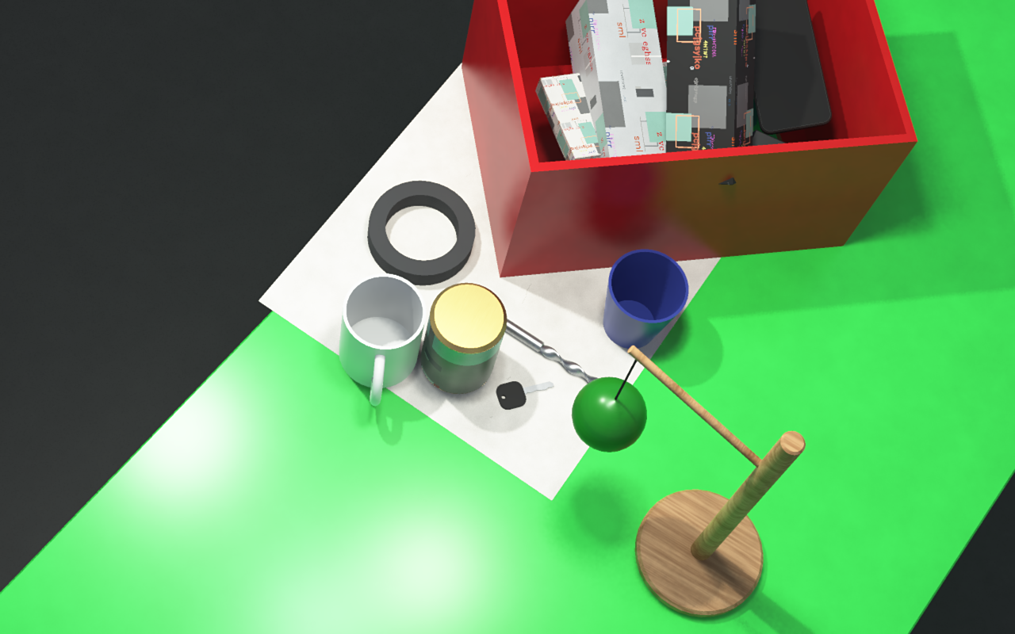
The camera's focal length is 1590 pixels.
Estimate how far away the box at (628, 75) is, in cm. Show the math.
Actual span ≈ 8.1 cm
Edge pixels: (582, 82), (663, 70)
Apparent span = sqrt((663 - 582)^2 + (82 - 70)^2) = 82 px
Depth = focal length * actual span / apparent span = 1590 * 8.1 / 82 = 157.1 cm
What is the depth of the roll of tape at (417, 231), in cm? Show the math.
Actual span ≈ 10.9 cm
Edge pixels: (368, 219), (472, 245)
Apparent span = sqrt((472 - 368)^2 + (245 - 219)^2) = 107 px
Depth = focal length * actual span / apparent span = 1590 * 10.9 / 107 = 162.0 cm
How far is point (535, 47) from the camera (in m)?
1.722
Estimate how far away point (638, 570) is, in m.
1.535
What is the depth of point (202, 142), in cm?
272.1
